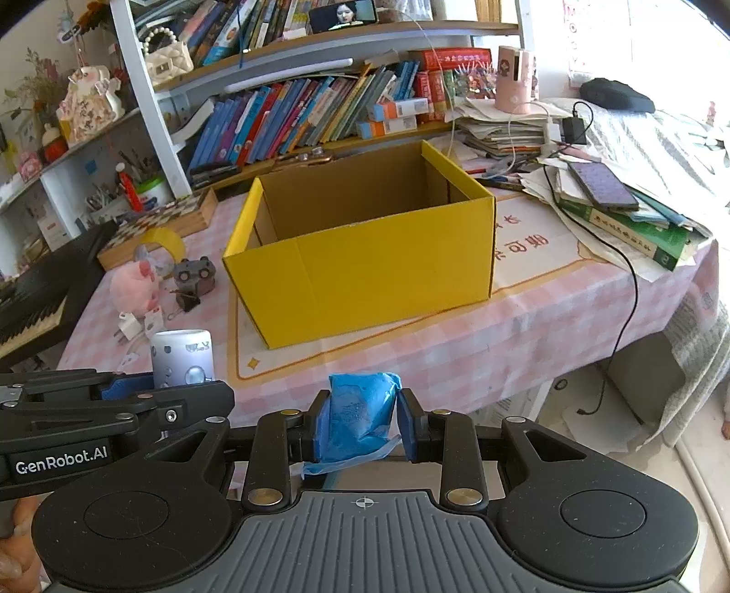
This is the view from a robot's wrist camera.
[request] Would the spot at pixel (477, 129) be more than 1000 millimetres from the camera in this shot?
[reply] No
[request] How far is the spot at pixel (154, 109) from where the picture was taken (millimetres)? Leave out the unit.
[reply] 544
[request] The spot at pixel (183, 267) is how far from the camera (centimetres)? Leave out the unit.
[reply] 43
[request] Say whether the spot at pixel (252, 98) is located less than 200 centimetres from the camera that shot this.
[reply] Yes
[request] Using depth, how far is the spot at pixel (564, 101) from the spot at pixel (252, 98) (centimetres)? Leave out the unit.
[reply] 107
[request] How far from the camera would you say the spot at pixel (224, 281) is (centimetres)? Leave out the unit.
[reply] 46
